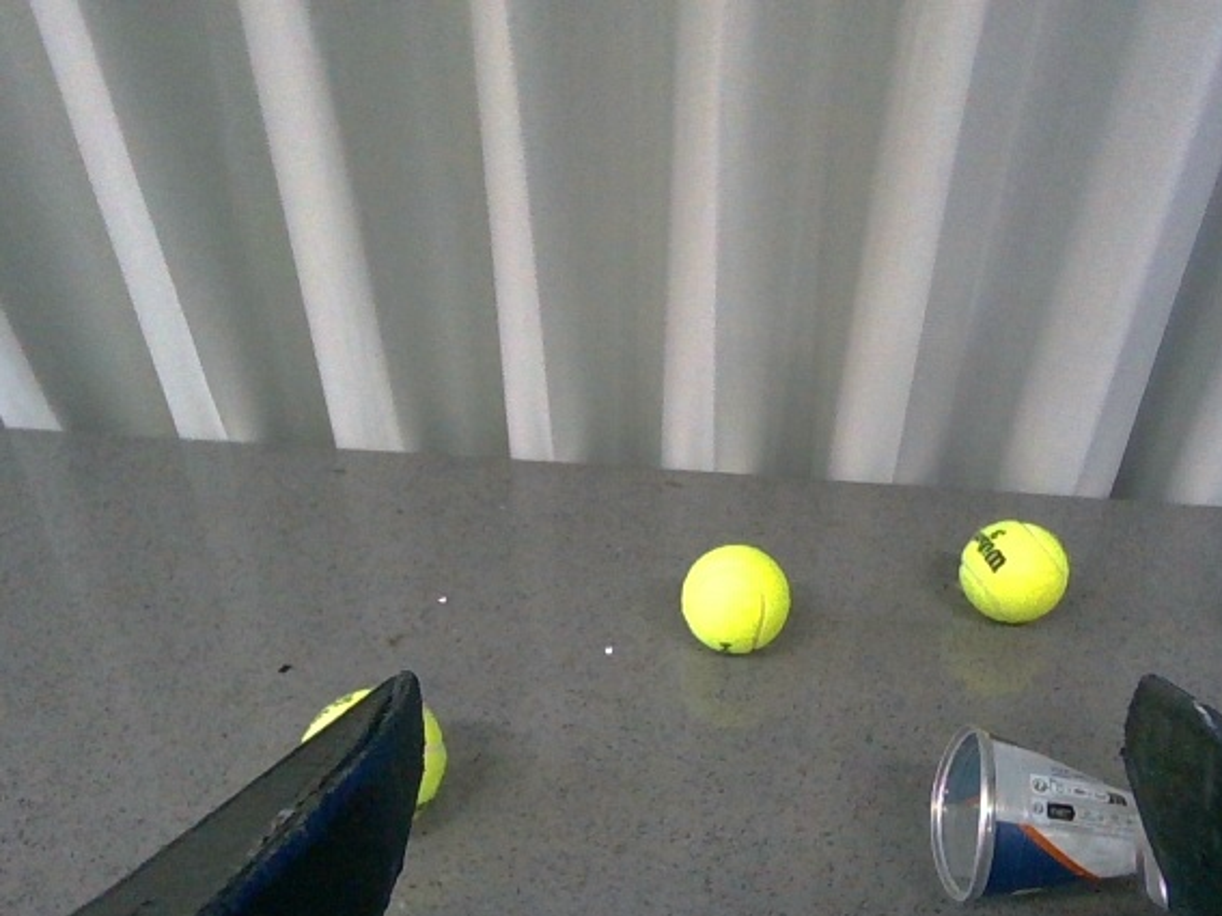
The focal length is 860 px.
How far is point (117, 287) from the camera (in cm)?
71.2
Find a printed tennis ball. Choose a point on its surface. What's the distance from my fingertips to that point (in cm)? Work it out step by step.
Where the fingertips would meet: pixel (764, 711), depth ≈ 10.2 cm
Printed tennis ball: pixel (736, 593), depth ≈ 51.8 cm
Forward = object depth - fingertip depth = 51.8 - 10.2 = 41.6 cm
Right of the fingertips ≈ 1.9 cm
Down from the fingertips ≈ 1.7 cm
Straight-line distance = sqrt(forward^2 + right^2 + down^2) = sqrt(41.6^2 + 1.9^2 + 1.7^2) = 41.7 cm
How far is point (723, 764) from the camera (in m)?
0.47
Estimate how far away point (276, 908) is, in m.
0.07
